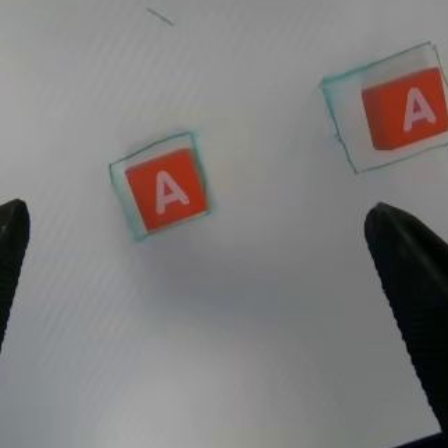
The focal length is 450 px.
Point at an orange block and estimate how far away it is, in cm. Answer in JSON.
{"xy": [406, 107], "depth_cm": 19.9}
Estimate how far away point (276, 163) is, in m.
0.216
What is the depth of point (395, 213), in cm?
11.0
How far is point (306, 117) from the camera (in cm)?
21.2
